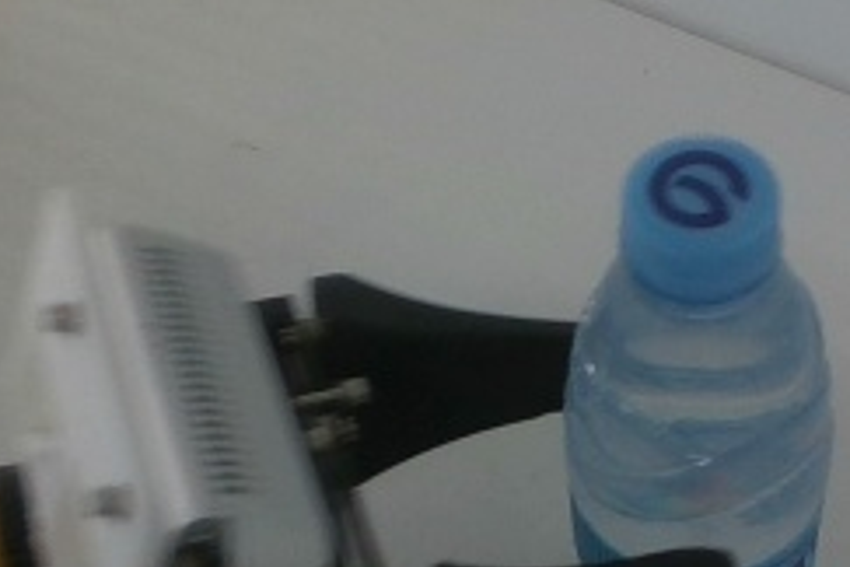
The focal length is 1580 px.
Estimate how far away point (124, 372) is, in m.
0.261
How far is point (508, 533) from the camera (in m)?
0.462
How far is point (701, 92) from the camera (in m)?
0.541
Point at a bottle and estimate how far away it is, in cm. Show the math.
Pixel: (694, 369)
Endpoints: (568, 390), (827, 390)
Size in pixels = 827 - 568 = 259 px
Real size ~ 5.8 cm
Depth = focal length * real size / size in pixels = 1580 * 5.8 / 259 = 35.4 cm
